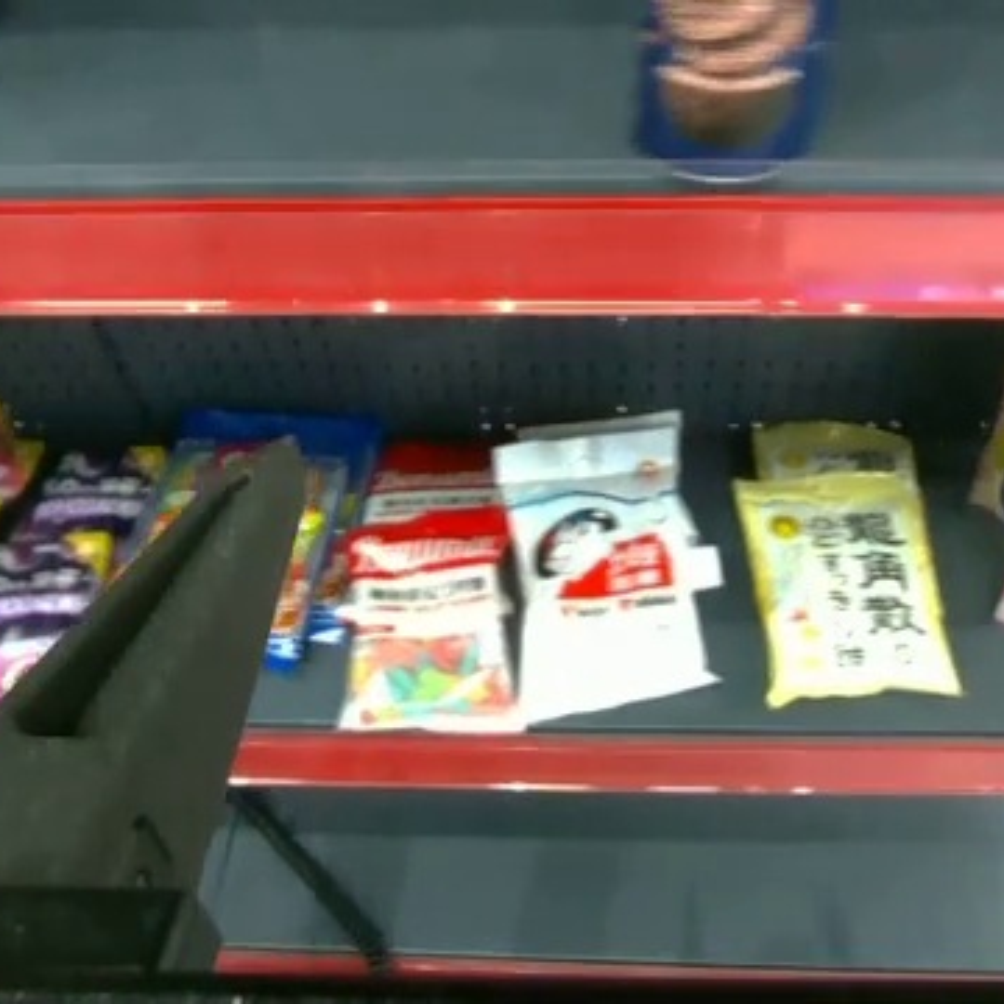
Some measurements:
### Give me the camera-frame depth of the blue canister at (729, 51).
28.0 cm

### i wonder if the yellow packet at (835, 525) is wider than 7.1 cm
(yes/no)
yes

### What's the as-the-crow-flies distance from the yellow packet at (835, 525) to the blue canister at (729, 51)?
47.5 cm

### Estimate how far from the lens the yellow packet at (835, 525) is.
70.4 cm

